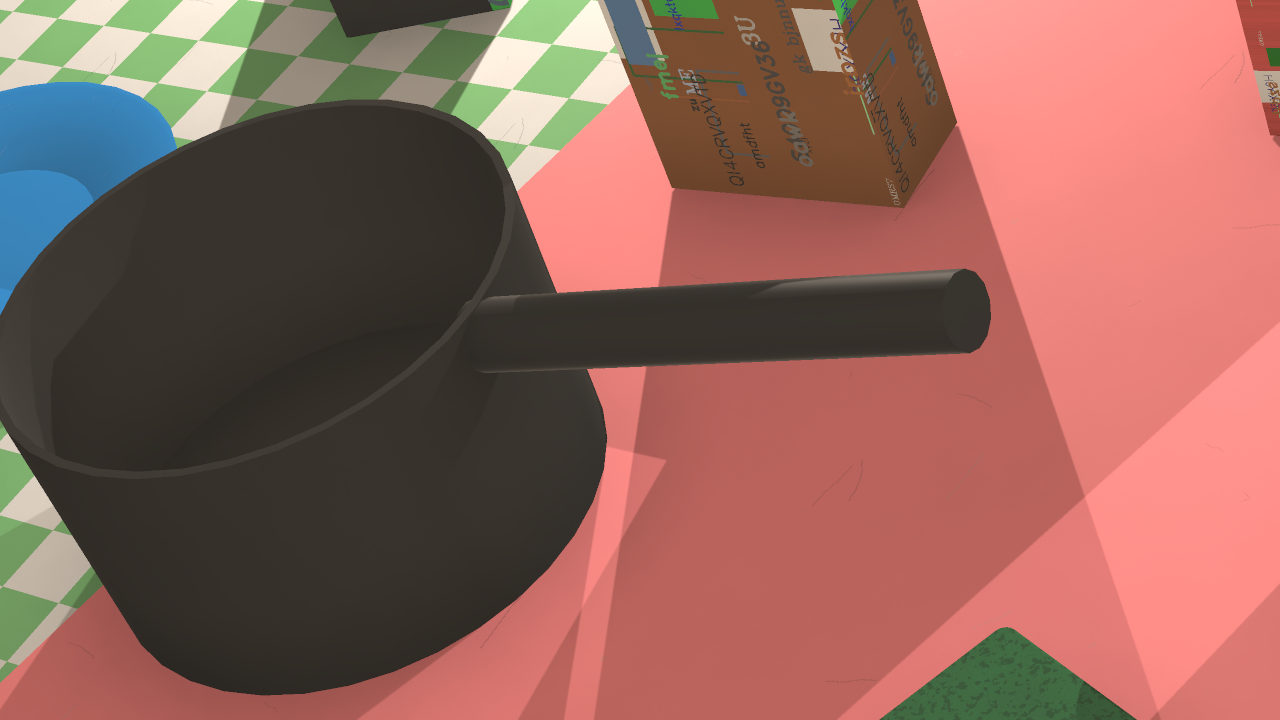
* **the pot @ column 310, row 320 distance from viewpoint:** 1.157 metres
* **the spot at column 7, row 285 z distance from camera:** 1.253 metres
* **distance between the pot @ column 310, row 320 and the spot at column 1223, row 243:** 0.303 metres
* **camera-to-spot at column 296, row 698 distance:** 1.044 metres
